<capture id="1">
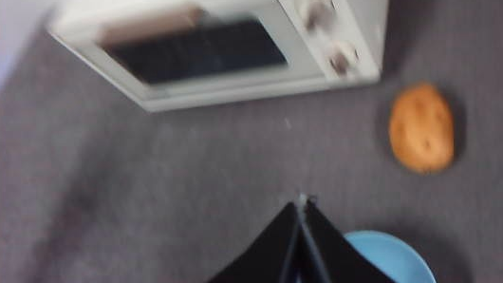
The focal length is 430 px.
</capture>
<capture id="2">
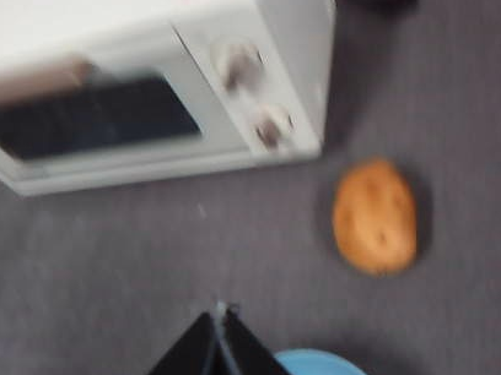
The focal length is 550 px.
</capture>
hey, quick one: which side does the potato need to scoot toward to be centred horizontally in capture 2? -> left
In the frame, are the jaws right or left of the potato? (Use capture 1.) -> left
